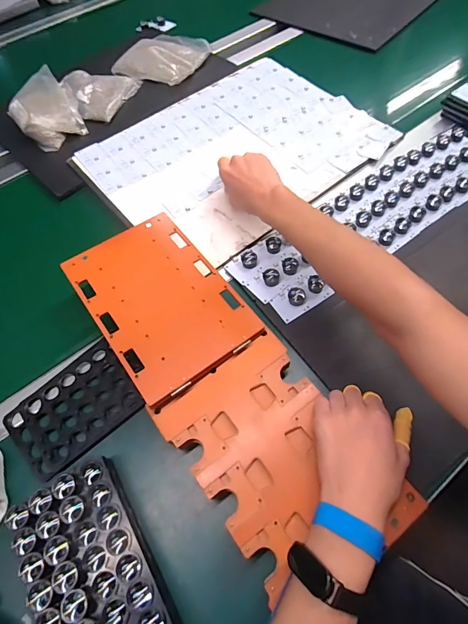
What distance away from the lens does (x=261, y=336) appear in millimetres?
445

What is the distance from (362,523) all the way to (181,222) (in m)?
0.457

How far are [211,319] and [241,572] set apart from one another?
25.6 centimetres

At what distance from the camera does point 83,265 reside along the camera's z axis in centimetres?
47.6

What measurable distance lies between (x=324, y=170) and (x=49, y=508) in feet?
1.959

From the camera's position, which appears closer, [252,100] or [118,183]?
[118,183]

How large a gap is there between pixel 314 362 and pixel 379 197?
276 millimetres

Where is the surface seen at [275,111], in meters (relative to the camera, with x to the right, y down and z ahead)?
(0.080, -0.384, 0.692)

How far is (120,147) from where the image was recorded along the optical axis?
662 mm

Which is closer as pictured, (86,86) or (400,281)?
(400,281)

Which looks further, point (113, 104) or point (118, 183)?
point (113, 104)

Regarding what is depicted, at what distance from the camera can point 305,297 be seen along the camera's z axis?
0.494 m

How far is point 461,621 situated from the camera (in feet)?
1.436

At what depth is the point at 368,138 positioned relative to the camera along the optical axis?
64.1 centimetres

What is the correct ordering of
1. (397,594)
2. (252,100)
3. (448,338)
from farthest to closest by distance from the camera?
1. (252,100)
2. (397,594)
3. (448,338)

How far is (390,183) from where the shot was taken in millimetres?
582

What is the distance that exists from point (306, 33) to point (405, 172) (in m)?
0.504

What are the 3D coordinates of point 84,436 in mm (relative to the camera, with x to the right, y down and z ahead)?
(-174, 144, 429)

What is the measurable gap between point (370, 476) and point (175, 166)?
553 mm

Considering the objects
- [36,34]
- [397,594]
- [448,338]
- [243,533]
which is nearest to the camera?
[448,338]

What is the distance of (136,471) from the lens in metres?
0.417

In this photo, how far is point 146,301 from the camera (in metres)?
0.455

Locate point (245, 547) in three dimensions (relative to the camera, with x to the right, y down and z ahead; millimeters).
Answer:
(11, 218, 347)
